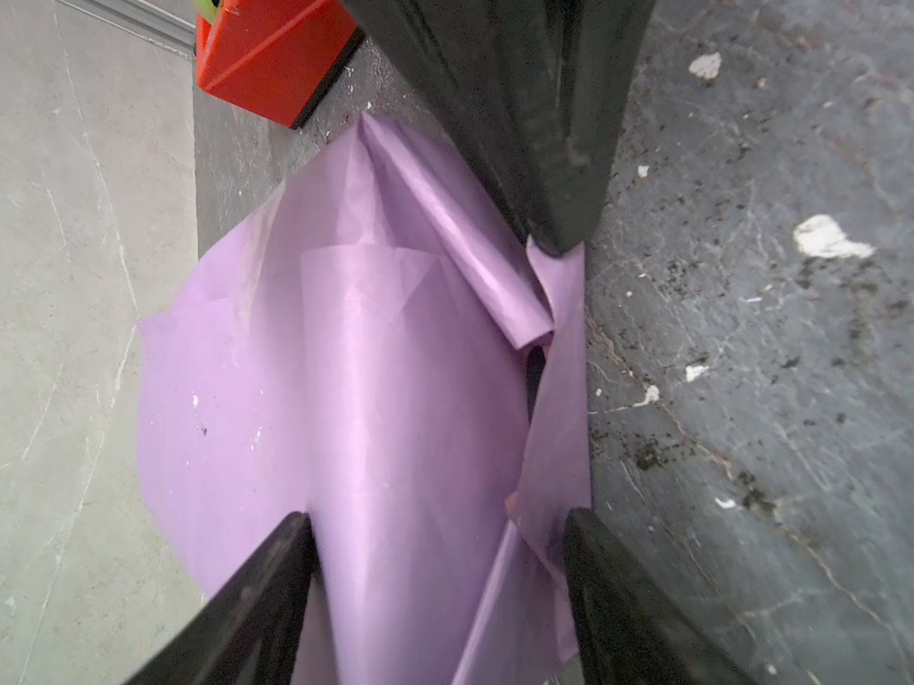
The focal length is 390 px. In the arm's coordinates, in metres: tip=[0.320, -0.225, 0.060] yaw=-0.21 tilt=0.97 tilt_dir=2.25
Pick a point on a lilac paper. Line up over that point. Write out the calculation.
Lilac paper: pixel (333, 379)
Where the gripper would land: (436, 543)
Gap right in the picture: about -0.001 m
Gap up in the picture: about 0.038 m
Picture right, in the arm's axes = (cos(yaw), sin(yaw)) = (cos(-0.21), sin(-0.21)) = (0.978, -0.208)
Picture up, in the arm's axes = (-sin(yaw), cos(yaw)) = (0.208, 0.978)
Move = gap right * picture right + gap up * picture up = -0.001 * (0.978, -0.208) + 0.038 * (0.208, 0.978) = (0.007, 0.037) m
Target = tip + move = (0.320, -0.225) + (0.007, 0.037) = (0.327, -0.188) m
Length of the move = sqrt(0.007^2 + 0.037^2) = 0.038 m
Lined up already (within 0.02 m)? 0.038 >= 0.02, so no
